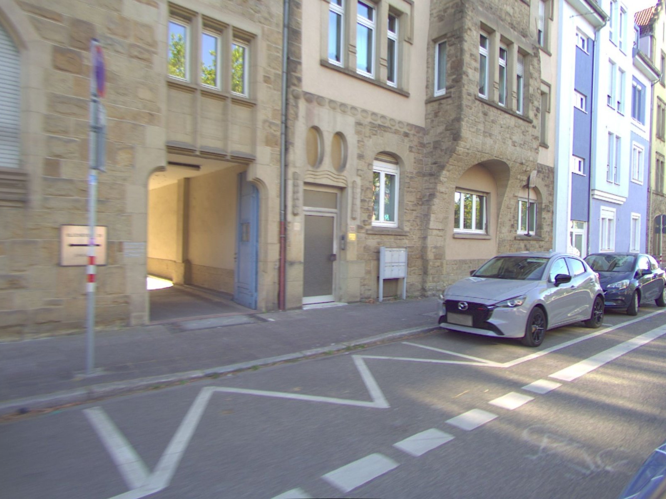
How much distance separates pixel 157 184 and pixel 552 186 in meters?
15.1

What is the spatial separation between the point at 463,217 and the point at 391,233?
5.64 metres

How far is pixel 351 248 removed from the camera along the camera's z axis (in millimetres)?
9905

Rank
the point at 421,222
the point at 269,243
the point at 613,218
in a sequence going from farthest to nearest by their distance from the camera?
the point at 613,218, the point at 421,222, the point at 269,243

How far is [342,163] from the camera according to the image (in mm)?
9854

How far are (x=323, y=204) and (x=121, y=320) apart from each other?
484cm

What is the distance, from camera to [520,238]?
14956 millimetres

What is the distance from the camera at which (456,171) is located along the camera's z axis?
11.5m

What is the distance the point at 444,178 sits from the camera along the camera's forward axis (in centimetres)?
1127

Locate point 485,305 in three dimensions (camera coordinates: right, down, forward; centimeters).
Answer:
(241, 84, 650)

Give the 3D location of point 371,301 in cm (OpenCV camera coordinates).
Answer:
(94, 122, 1004)

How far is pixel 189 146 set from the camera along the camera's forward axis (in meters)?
7.38

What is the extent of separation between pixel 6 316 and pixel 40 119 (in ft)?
9.04

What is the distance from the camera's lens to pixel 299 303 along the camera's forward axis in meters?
8.94

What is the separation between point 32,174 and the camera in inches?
236

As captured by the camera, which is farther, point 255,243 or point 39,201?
point 255,243

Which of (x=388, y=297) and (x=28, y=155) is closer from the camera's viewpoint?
(x=28, y=155)

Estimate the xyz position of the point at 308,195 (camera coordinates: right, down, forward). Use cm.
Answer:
(-57, -119, 940)

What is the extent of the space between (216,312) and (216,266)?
295 cm

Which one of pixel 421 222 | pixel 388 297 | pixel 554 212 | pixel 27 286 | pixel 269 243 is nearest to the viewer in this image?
pixel 27 286

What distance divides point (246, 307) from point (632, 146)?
22623 mm

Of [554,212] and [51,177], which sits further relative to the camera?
[554,212]

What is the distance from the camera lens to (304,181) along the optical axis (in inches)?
365
